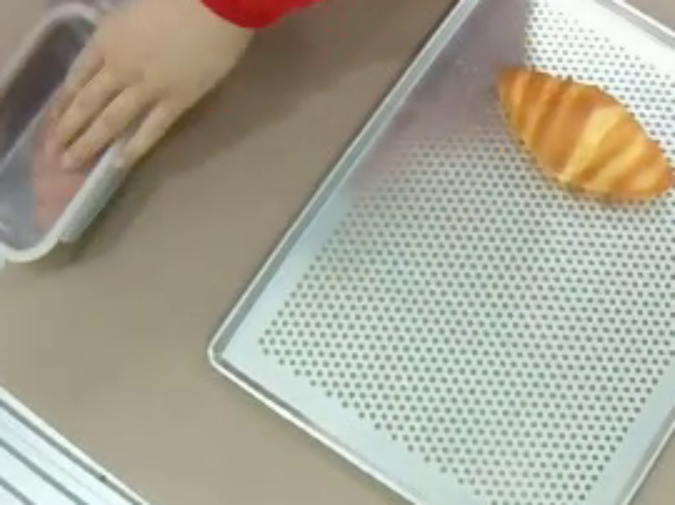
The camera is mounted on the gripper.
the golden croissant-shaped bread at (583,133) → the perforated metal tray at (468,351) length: 6.8 inches
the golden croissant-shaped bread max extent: 5.7 inches
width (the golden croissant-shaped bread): 2.8 inches
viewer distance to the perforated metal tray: 25.2 inches
